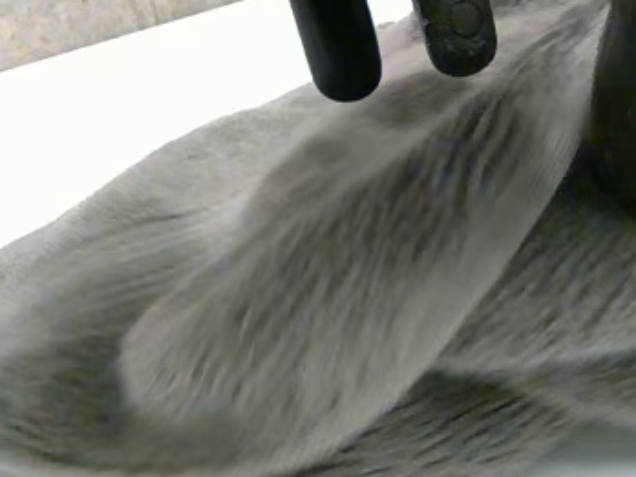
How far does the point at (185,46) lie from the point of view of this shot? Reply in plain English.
Looks like 22.5 inches.
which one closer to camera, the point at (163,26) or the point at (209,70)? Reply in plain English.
I'd say the point at (209,70).
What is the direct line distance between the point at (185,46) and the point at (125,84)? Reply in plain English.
Roughly 3.1 inches in a straight line.
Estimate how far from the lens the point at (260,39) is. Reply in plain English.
Its depth is about 22.0 inches.
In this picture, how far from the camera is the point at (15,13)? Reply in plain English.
The depth is 23.2 inches.
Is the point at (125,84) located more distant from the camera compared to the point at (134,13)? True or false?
false
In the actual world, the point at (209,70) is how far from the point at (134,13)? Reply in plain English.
Looks like 6.6 inches.
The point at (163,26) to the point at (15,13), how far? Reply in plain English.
Close to 4.6 inches.
